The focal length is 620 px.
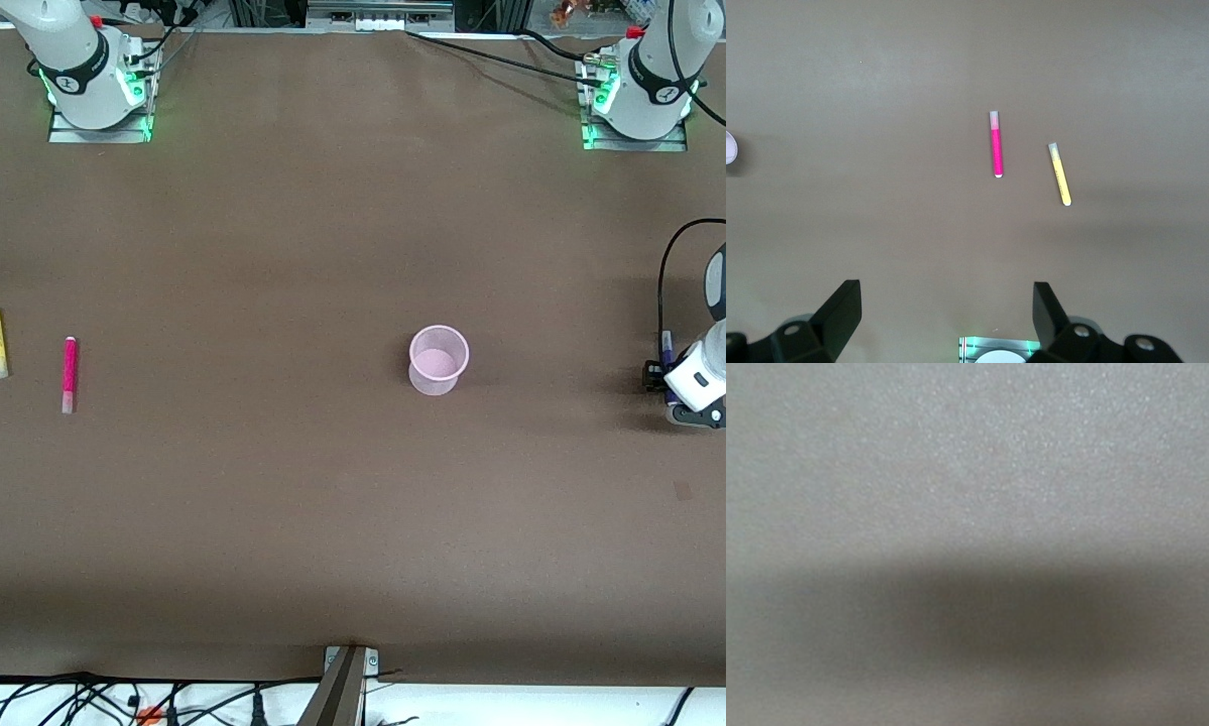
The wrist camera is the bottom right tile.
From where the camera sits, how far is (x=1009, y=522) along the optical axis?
14.1cm

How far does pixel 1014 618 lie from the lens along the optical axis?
0.467 feet

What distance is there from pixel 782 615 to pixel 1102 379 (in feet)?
0.295

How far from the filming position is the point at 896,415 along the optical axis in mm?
142

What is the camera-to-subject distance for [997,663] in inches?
5.64

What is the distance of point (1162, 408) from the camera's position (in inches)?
5.33

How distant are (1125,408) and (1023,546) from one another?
3.7cm

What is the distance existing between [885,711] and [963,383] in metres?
0.077

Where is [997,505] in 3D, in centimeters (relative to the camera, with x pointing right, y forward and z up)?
(0.7, 14.1, 0.8)

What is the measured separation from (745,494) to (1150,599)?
0.313ft

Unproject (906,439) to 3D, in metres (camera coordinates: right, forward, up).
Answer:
(-0.013, 0.142, 0.023)

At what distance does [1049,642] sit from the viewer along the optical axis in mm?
142

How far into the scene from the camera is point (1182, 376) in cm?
13.5

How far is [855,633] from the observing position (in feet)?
0.480

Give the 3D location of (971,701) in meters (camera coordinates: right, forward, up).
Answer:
(0.001, 0.144, -0.037)

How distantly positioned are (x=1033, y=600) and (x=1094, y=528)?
2.2 centimetres

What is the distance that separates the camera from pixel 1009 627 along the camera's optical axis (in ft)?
0.468

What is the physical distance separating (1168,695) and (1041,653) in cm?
3.2
